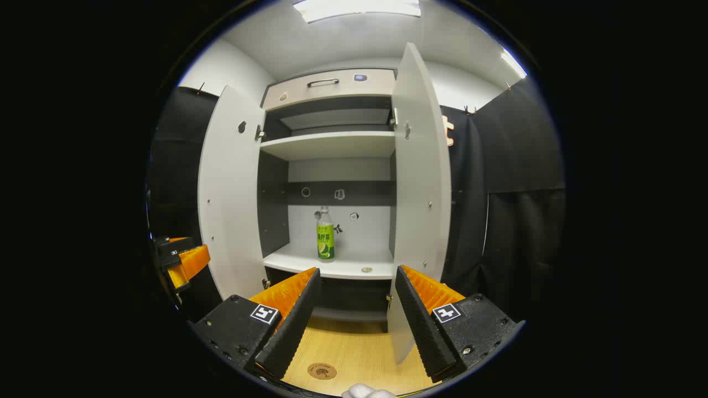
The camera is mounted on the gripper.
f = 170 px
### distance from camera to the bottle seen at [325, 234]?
About 0.608 meters.

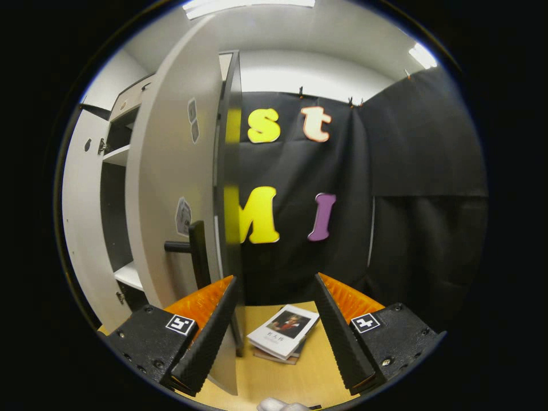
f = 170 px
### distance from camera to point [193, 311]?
About 0.080 meters.

